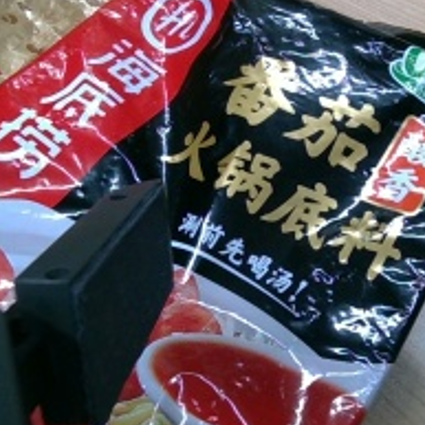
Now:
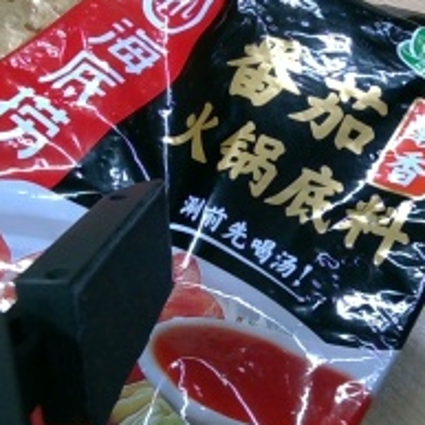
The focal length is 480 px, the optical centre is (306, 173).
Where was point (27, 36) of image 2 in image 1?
[29, 57]
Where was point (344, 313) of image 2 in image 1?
[339, 328]
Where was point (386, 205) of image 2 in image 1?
[379, 221]
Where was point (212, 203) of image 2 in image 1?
[210, 221]
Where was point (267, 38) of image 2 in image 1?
[263, 58]
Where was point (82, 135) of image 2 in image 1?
[83, 155]
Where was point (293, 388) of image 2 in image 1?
[289, 402]
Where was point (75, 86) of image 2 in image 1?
[76, 107]
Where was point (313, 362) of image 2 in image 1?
[308, 376]
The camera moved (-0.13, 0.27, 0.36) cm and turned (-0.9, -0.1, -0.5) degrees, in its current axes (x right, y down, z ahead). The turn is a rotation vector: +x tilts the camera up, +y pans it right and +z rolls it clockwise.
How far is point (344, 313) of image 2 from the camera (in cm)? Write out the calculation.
Match in image 1: (339, 328)
Lens distortion: small
Corrected for the turn = (339, 328) rotated by (0.9, 0.1, 0.5) degrees = (338, 320)
Parallax in y = 320 - 313 = 7 px, too small to triangulate
Estimated depth ≈ 10.9 cm
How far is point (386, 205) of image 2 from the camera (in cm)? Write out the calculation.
Match in image 1: (379, 221)
Lens distortion: small
Corrected for the turn = (379, 221) rotated by (0.9, 0.1, 0.5) degrees = (379, 214)
Parallax in y = 214 - 205 = 9 px, too small to triangulate
Estimated depth ≈ 12.3 cm
